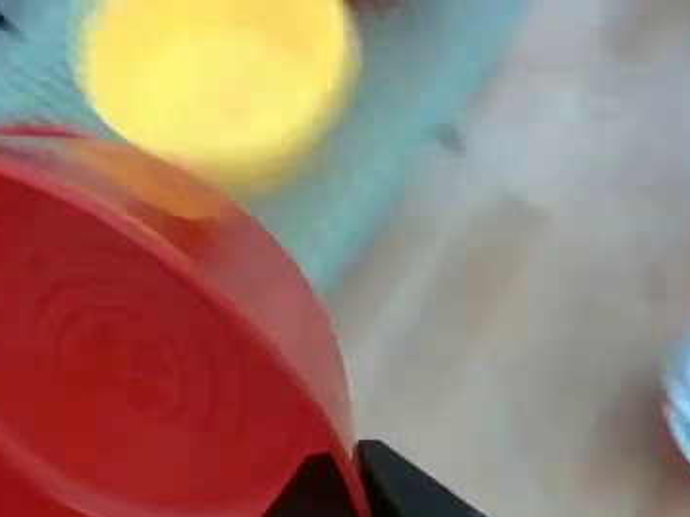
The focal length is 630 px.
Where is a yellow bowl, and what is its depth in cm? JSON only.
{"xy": [214, 78], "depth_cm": 29.5}
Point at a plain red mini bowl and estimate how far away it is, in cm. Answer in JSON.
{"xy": [4, 379], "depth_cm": 13.8}
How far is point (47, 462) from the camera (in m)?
0.145
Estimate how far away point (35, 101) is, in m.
0.307
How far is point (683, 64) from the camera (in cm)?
46.6
